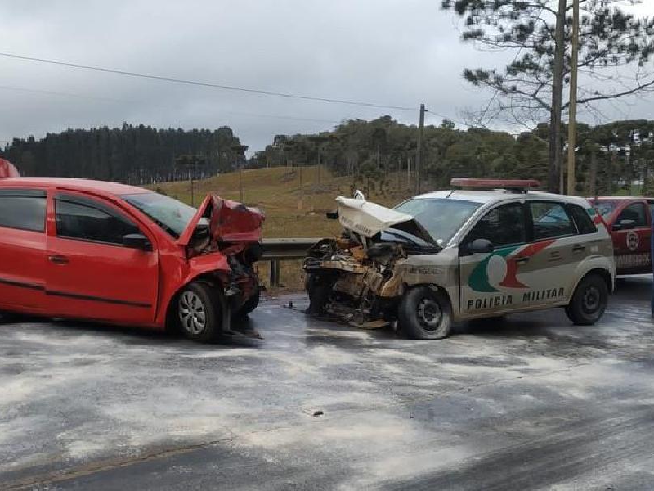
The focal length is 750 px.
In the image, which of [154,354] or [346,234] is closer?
[154,354]

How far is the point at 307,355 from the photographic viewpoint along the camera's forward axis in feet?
23.6

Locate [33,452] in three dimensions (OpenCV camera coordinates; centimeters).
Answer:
(-168, 118, 422)

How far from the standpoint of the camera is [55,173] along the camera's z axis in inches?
450

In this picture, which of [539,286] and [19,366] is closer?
[19,366]

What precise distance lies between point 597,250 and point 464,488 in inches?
249

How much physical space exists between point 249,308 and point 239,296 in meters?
1.24

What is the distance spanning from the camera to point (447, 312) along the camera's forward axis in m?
8.32

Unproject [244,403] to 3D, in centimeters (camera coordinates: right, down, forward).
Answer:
(-60, 115, 542)

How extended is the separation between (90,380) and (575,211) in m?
6.51

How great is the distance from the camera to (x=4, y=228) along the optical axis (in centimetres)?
767

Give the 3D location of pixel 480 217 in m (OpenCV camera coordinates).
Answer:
(1.76, -0.32, 8.64)

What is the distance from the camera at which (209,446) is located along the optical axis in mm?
4492

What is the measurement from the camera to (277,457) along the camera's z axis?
4.37 meters

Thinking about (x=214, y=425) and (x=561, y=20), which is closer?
(x=214, y=425)

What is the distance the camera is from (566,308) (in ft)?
31.6

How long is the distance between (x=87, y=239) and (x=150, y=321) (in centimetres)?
107

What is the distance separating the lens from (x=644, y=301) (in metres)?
12.3

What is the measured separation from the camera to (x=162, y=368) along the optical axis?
6269 millimetres

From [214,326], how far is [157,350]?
0.62m

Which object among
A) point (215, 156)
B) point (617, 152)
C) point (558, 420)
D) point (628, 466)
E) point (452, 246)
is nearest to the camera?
point (628, 466)

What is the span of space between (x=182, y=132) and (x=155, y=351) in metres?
42.9

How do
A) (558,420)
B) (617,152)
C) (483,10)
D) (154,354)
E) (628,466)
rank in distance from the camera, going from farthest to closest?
(617,152), (483,10), (154,354), (558,420), (628,466)
